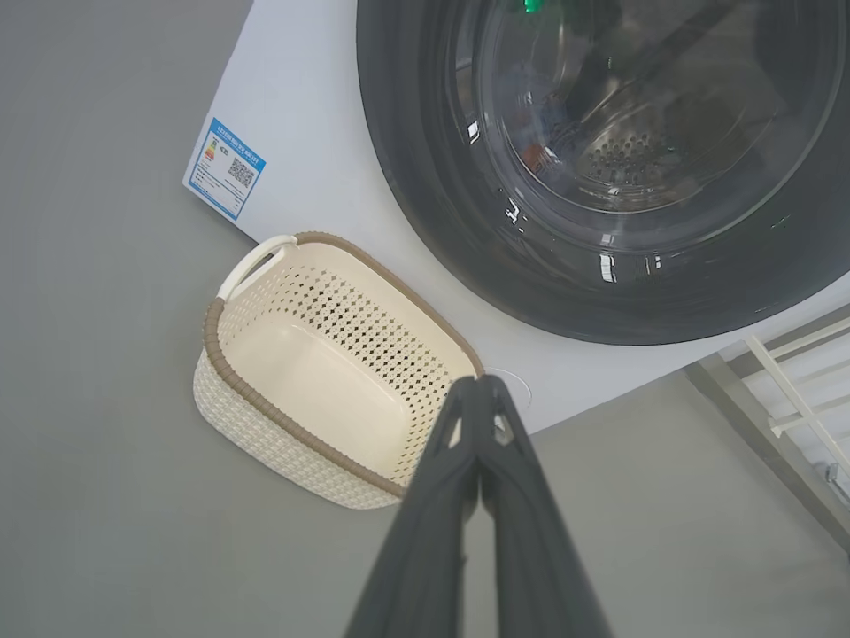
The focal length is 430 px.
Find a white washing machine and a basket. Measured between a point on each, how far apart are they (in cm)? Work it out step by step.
White washing machine: at (634, 171), depth ≈ 39.7 cm
Basket: at (335, 360), depth ≈ 55.2 cm
Difference across the image ≈ 38.2 cm
Depth difference = 55.2 - 39.7 = 15.5 cm
Straight-line distance = sqrt(difference across the image^2 + depth difference^2) = sqrt(38.2^2 + 15.5^2) = 41.2 cm
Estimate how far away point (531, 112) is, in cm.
38.9
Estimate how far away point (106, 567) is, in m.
0.317
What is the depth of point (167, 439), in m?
0.392
